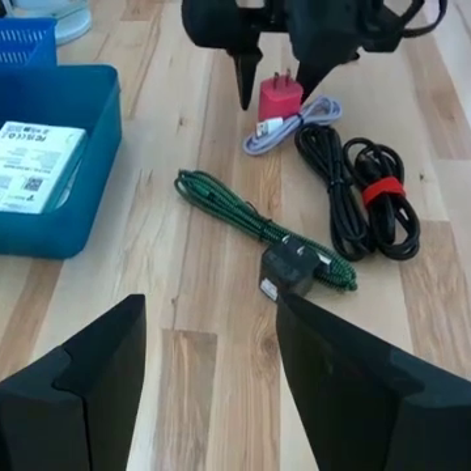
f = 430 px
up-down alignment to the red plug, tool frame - Up by 0.045 metres
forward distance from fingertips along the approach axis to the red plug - 0.321 metres
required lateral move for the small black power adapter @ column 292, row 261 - Right
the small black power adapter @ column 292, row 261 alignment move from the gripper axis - Right by 0.067 metres, down by 0.055 metres
